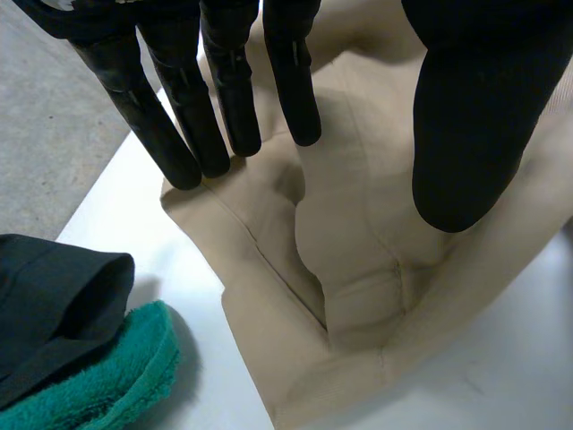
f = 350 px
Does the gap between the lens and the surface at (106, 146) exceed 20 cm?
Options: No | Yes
Yes
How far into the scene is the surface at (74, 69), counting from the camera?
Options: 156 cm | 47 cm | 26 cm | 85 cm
47 cm
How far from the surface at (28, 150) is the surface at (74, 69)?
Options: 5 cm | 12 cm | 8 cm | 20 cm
12 cm
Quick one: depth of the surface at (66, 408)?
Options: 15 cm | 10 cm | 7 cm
15 cm
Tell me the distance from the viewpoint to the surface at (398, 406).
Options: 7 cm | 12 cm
12 cm
